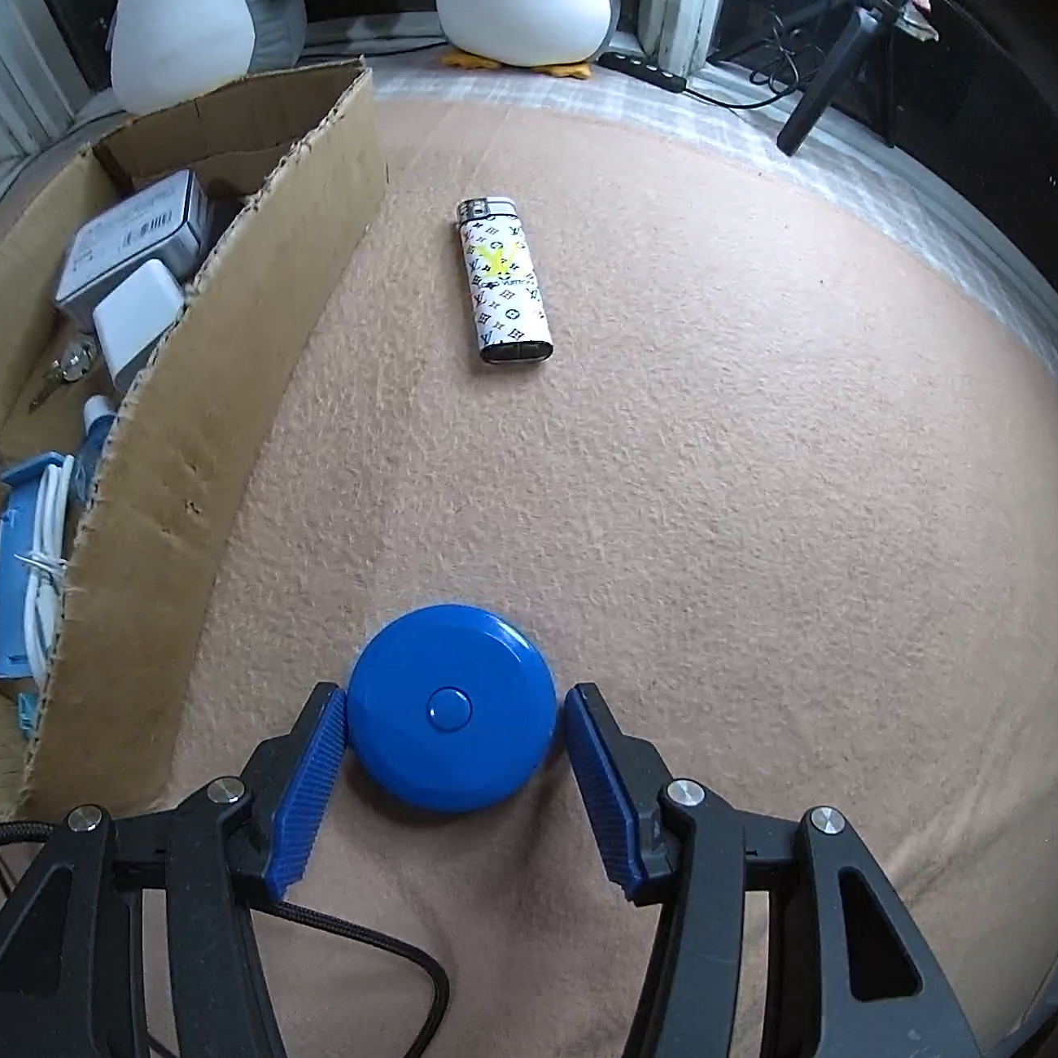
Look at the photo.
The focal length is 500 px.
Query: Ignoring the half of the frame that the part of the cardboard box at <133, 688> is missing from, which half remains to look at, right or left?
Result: Left.
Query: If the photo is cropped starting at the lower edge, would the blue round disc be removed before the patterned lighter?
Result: Yes.
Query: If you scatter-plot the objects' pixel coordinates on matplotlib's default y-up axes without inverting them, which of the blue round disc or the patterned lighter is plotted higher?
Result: The blue round disc.
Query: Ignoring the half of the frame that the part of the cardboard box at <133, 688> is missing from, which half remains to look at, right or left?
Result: Left.
